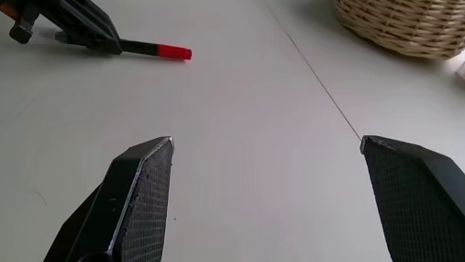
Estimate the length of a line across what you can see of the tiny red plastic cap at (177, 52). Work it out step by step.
Actual span ≈ 2.8 cm
Edges: (159, 50), (191, 55)
Span in the image = √((191 - 159)² + (55 - 50)²) = 32 px
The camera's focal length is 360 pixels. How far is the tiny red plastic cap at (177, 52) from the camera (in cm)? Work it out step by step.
Depth = focal length · actual span / span in the image = 360 · 2.8 / 32 = 31.5 cm
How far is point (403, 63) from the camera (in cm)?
42.3
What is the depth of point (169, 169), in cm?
9.9
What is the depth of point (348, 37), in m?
0.436
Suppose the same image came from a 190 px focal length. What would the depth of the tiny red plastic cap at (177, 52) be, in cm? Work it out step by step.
Depth = focal length · actual span / span in the image = 190 · 2.8 / 32 = 16.6 cm
